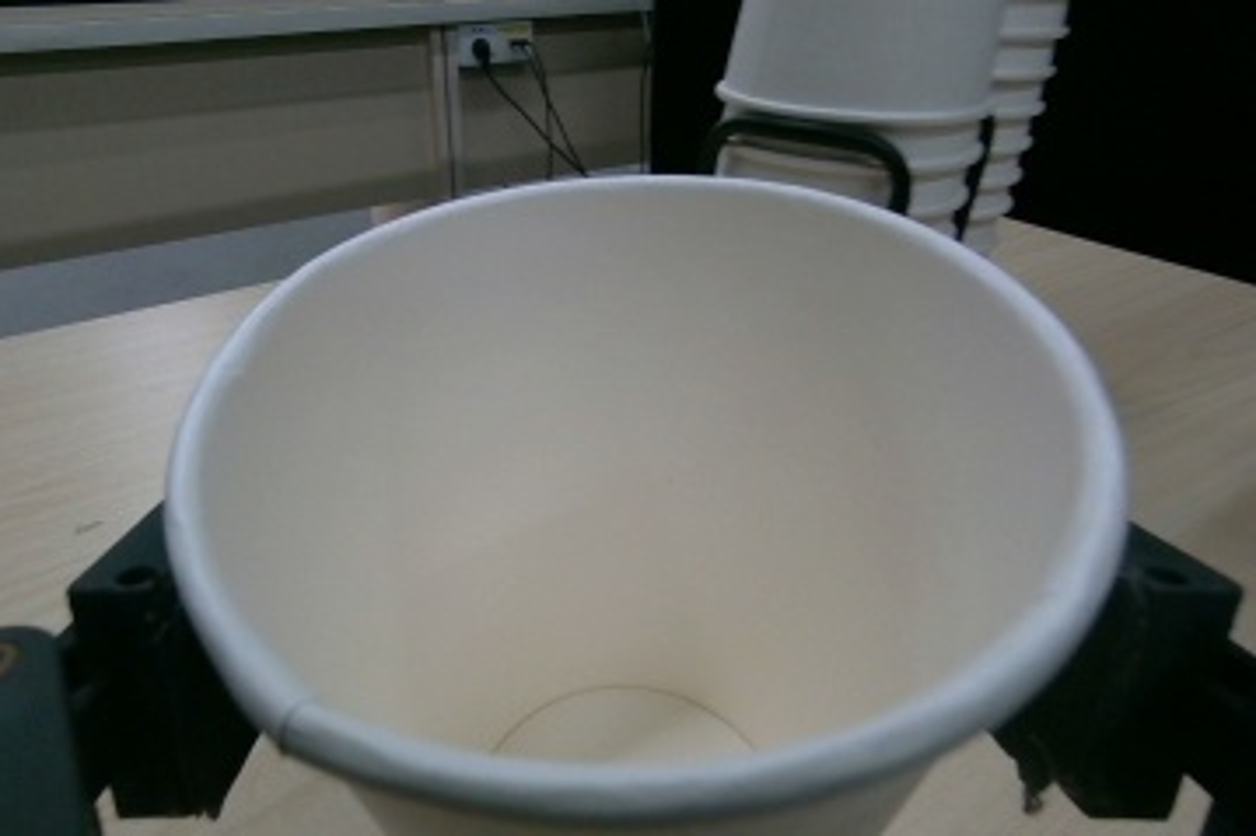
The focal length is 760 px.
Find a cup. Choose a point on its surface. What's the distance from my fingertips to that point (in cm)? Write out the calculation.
Where the fingertips would meet: at (606, 467), depth ≈ 11.4 cm
Cup: at (638, 505), depth ≈ 15.0 cm
Ahead = object depth − fingertip depth = 15.0 − 11.4 = 3.6 cm
Right of the fingertips ≈ 0.9 cm
Down from the fingertips ≈ 1.0 cm
Straight-line distance = √(ahead² + right² + down²) = √(3.6² + 0.9² + 1.0²) = 3.8 cm
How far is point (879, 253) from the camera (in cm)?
9.5
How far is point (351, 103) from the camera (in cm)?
158.0
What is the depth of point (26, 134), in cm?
133.2
